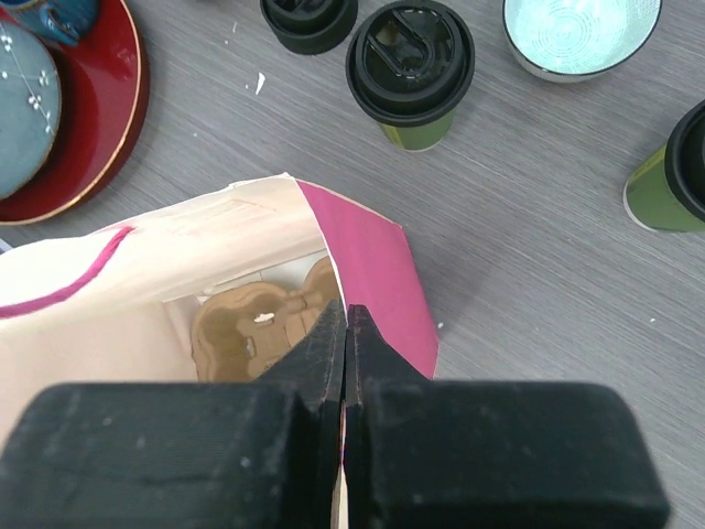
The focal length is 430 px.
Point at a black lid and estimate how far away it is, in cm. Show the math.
Location: (412, 52)
Edges: (348, 67), (473, 57)
Size in pixels = sqrt((473 - 348)^2 + (67 - 57)^2) = 125 px
True size: about 8.5 cm
Depth = focal length * true size / size in pixels = 430 * 8.5 / 125 = 29.2 cm
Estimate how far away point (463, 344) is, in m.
0.383
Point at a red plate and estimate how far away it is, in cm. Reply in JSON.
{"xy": [104, 72], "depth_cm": 47.1}
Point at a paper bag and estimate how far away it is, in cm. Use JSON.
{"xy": [99, 308], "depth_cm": 27.0}
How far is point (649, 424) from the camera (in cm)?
35.0
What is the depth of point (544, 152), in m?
0.379
